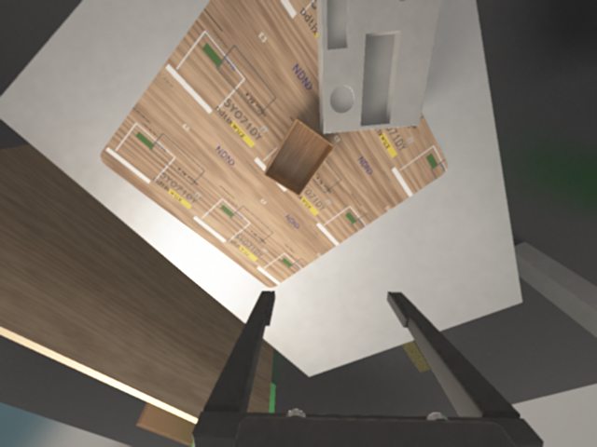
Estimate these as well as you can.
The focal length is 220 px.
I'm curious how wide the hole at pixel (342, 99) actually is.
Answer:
3.2 centimetres
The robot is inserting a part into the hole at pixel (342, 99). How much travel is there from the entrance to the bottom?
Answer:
0.4 centimetres
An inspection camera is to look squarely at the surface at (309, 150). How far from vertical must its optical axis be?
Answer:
0 deg
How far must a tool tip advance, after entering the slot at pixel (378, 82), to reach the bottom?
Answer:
1.6 centimetres
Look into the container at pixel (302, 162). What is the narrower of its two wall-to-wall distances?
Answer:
6.4 centimetres
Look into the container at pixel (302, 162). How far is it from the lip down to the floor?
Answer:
4.0 centimetres
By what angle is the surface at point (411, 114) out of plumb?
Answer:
90 deg
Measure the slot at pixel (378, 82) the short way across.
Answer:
4.0 centimetres
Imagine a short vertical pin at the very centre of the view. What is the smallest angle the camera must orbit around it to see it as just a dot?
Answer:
30 deg
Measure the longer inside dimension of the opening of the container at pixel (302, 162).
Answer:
9.1 centimetres
